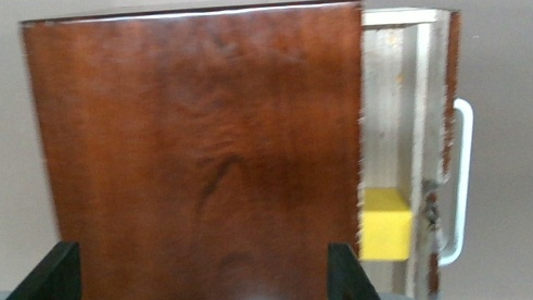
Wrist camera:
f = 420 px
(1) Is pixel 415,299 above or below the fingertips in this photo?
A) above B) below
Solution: B
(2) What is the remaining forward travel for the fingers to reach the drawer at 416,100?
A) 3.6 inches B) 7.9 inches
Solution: B
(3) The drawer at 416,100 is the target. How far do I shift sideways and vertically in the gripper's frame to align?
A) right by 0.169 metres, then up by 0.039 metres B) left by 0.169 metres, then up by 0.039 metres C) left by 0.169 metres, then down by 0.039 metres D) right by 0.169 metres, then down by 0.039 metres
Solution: A
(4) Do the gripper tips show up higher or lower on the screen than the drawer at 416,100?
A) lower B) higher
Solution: A
